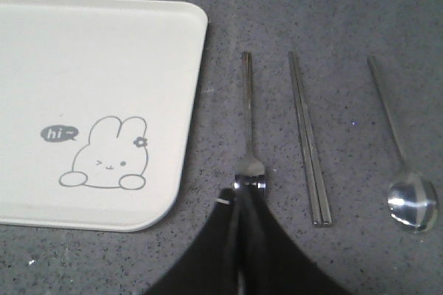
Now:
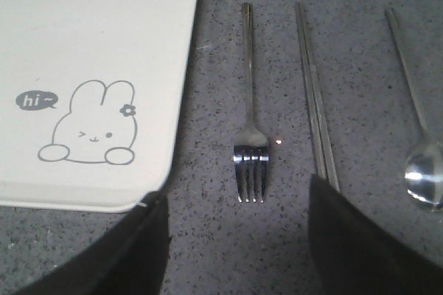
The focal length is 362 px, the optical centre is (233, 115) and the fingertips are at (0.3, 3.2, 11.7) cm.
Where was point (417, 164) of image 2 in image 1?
[399, 191]
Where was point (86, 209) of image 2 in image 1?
[102, 228]
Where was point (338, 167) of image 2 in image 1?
[329, 192]
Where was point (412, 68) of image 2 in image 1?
[392, 107]
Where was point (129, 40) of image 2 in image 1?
[142, 82]
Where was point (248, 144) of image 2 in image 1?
[247, 171]
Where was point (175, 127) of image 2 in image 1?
[182, 157]
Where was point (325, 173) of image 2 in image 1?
[317, 197]
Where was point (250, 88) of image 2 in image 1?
[249, 123]
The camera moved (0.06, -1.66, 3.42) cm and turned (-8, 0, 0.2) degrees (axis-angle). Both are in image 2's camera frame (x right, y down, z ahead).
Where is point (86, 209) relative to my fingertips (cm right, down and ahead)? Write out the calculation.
In image 1: (102, 228)
Lens distortion: small
With the camera's turn undone = (102, 228) rotated by (8, 0, -0.2) degrees = (107, 175)
Parallax in y = 175 − 209 = -34 px
Pixels from centre = 175 − 115 = 60 px
Depth = (focal length × move down − pixels from centre × move ahead) / parallax = (362 × (-1.66) − 60 × 3.42) / (-34) = (-600.92 − 205.2) / (-34) = -806.12 / (-34) = 23.7 cm
Right of the camera = (x − centre x) × depth / focal length = (86 − 233) × 23.7 / 362 = -9.6 cm
Down from the camera = (y − centre y) × depth / focal length = (209 − 115) × 23.7 / 362 = 6.2 cm
From the fingertips = (right, down, depth) − fingertips = (-9.6, 6.2, 23.7) − (0.3, 3.2, 11.7) = (-9.9, 3.0, 12.0) cm
Between the fingers? no
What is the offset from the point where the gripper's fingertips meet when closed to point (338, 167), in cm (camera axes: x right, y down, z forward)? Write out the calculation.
In image 1: (329, 192)
Lens distortion: small
With the camera's turn undone = (329, 192) rotated by (8, 0, -0.2) degrees = (327, 140)
Parallax in y = 140 − 167 = -27 px
Pixels from centre = 140 − 115 = 25 px
Depth = (focal length × move down − pixels from centre × move ahead) / parallax = (362 × (-1.66) − 25 × 3.42) / (-27) = (-600.92 − 85.5) / (-27) = -686.42 / (-27) = 25.4 cm
Right of the camera = (x − centre x) × depth / focal length = (338 − 233) × 25.4 / 362 = 7.4 cm
Down from the camera = (y − centre y) × depth / focal length = (167 − 115) × 25.4 / 362 = 3.6 cm
From the fingertips = (right, down, depth) − fingertips = (7.4, 3.6, 25.4) − (0.3, 3.2, 11.7) = (7.1, 0.4, 13.7) cm
Between the fingers? no
